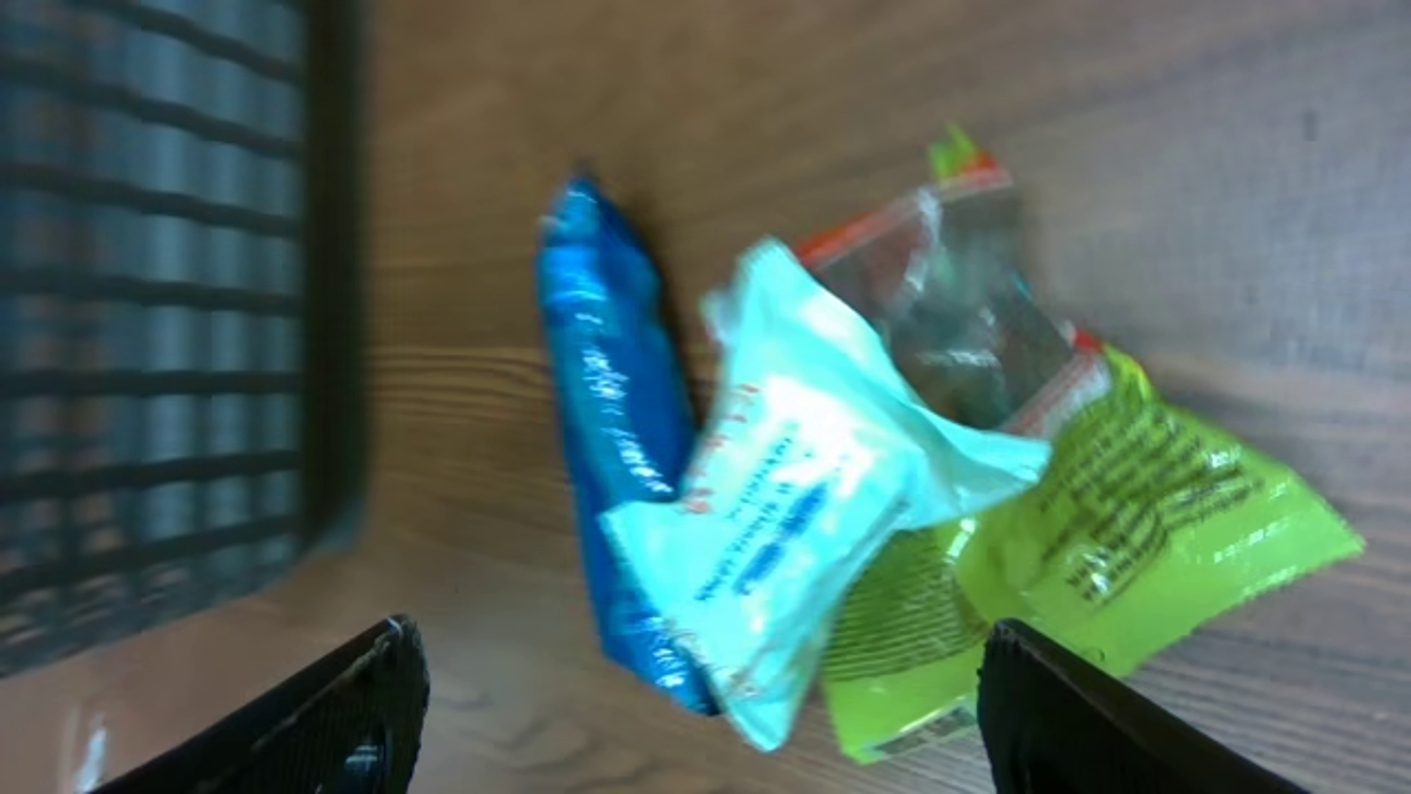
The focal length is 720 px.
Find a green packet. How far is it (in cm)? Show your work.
Pixel: (1169, 526)
Edges: (825, 663), (1243, 445)
Apparent size = √((1243 − 825)² + (663 − 445)²) = 471 px
True size ≈ 12.3 cm
Depth = focal length × true size / apparent size = 720 × 12.3 / 471 = 18.8 cm
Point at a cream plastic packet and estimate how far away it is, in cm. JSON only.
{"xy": [830, 466], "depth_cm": 16.8}
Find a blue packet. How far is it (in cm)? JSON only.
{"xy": [620, 382], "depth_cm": 24.9}
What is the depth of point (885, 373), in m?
0.168
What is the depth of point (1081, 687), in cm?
7.2
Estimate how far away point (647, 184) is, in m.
0.284
